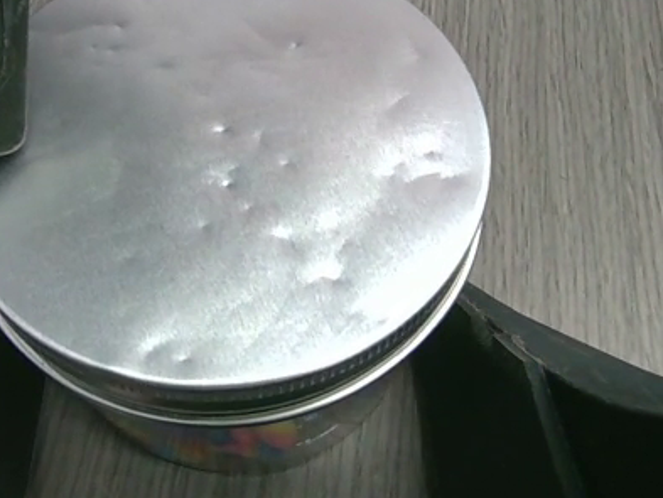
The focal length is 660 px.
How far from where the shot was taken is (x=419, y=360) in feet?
0.458

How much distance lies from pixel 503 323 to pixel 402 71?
0.139 ft

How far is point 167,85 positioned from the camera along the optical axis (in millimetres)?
99

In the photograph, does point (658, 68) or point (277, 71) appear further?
point (658, 68)

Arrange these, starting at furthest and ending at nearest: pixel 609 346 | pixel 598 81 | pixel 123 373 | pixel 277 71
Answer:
1. pixel 598 81
2. pixel 609 346
3. pixel 277 71
4. pixel 123 373

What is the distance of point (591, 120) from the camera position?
0.186m

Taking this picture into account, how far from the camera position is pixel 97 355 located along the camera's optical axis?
0.263 feet

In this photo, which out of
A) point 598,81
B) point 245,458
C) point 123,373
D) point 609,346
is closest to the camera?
point 123,373

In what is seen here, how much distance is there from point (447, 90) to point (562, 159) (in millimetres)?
89

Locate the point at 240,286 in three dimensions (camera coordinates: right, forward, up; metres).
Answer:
(-0.012, 0.086, -0.005)

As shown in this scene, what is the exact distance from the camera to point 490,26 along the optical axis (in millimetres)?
198

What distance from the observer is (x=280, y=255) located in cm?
8.8

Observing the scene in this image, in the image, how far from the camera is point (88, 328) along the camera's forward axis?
82 millimetres

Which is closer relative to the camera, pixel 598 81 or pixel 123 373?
pixel 123 373

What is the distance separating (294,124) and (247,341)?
3.3 cm

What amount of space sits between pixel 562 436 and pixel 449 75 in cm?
5.4

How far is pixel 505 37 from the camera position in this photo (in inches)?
7.74

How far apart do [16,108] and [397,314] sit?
0.202 feet

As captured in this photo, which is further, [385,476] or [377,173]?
[385,476]

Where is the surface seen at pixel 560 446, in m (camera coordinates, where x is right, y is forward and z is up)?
(0.026, 0.081, -0.022)

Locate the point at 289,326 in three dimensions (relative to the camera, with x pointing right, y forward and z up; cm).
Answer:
(-0.5, 8.4, -1.0)

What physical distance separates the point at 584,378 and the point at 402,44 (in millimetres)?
55

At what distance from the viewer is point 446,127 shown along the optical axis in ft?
0.324
